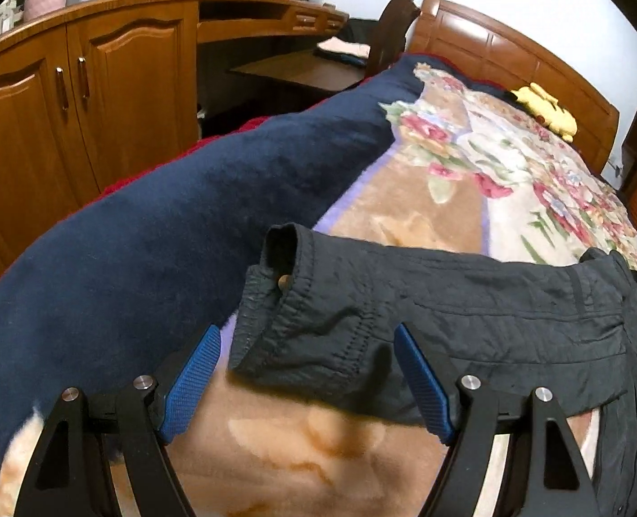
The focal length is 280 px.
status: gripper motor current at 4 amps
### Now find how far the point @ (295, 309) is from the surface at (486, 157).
16.3 inches

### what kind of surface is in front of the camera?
it's a bed covered with soft blankets, in what looks like a bedroom.

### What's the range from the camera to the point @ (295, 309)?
4.2 inches

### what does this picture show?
a dark grey garment lies on a bed with a floral blanket, with two blue-padded gripper jaws in the foreground.

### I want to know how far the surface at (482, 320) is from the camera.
5.7 inches

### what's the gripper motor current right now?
the gripper motor current is 4 amps.

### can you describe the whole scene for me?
a bed with a wooden headboard is covered by a navy blanket and a tan one with flowers on it, and a dark garment is laid out on top. a yellow plush-looking thing sits near the headboard, and there are wooden cabinets and a desk on the left. two black gripper jaws with blue textured pads reach in from the bottom.

